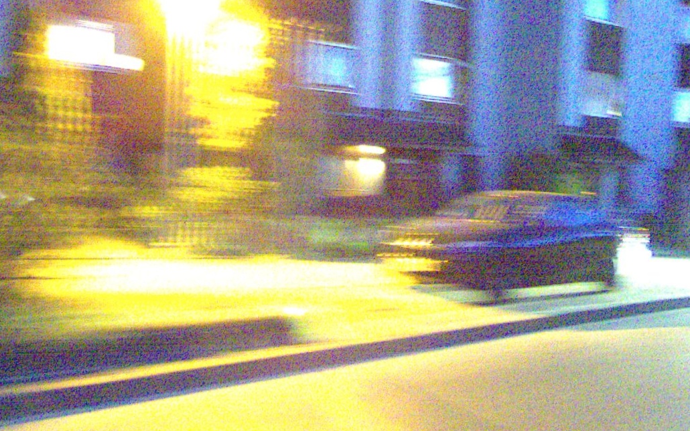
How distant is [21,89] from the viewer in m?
9.23

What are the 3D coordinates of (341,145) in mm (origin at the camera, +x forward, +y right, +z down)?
(17875, -104, -1813)

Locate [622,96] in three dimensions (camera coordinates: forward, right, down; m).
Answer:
(21.85, 8.68, -3.63)

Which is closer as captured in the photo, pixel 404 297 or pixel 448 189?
pixel 404 297

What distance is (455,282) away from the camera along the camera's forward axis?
8.76 metres

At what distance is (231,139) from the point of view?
37.0 feet

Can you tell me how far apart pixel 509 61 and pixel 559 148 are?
4.92m

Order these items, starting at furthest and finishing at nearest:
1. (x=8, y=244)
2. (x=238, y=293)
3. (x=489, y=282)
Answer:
(x=489, y=282) → (x=238, y=293) → (x=8, y=244)

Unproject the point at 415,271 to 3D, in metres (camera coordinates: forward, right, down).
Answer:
(8.98, 0.92, 0.72)

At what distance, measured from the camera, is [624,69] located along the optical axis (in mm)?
21567

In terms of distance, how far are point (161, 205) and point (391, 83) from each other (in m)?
8.64

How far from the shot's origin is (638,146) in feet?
73.1

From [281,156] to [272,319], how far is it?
6.68 metres

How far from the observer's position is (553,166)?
16.7m

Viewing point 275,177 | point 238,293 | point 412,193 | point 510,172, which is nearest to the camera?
point 238,293

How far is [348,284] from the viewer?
954cm

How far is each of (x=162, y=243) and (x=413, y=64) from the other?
34.1 ft

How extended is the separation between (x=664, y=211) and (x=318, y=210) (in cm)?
1488

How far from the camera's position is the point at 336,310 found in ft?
24.7

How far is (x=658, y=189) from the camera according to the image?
22.9 m

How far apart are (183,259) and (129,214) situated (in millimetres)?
3335

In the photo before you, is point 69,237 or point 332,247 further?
point 332,247

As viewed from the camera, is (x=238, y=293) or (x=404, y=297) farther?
(x=404, y=297)
